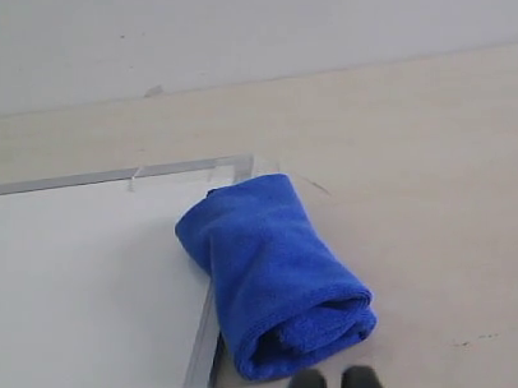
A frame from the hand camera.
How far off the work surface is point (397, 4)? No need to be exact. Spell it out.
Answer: Five centimetres.
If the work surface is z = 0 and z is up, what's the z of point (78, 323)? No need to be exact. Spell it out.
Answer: Zero centimetres.
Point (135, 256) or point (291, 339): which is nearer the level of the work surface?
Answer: Point (135, 256).
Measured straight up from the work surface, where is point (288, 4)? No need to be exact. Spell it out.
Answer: Seven centimetres.
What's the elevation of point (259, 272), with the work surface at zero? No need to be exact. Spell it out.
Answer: Four centimetres.
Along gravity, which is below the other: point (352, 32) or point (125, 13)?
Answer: Point (352, 32).
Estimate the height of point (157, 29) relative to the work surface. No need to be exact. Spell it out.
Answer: Six centimetres.
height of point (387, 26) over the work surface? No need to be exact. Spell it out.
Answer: Three centimetres.
